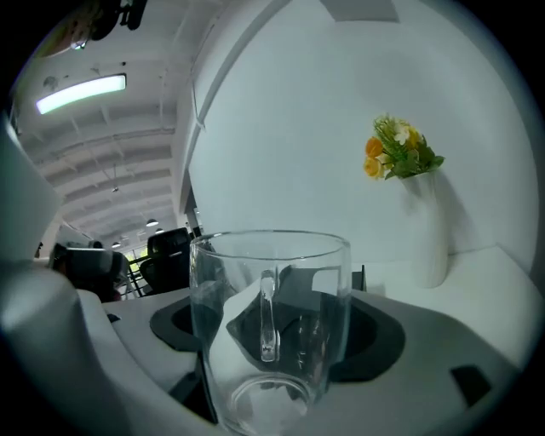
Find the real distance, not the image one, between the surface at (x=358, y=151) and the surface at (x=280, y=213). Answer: 15.5 inches
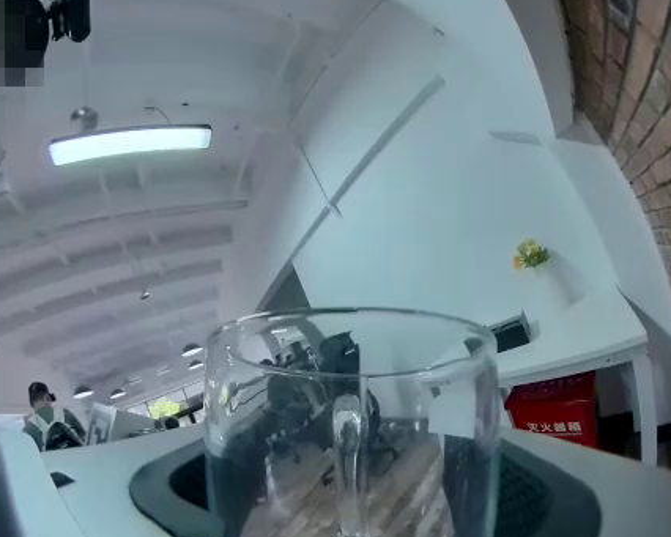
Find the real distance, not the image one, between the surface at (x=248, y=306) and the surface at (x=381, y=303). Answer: 126.3 inches
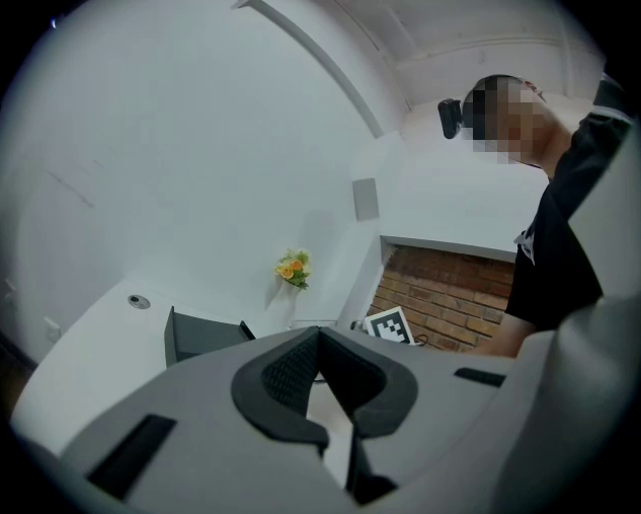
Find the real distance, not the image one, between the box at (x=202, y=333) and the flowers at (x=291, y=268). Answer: 11.4 inches
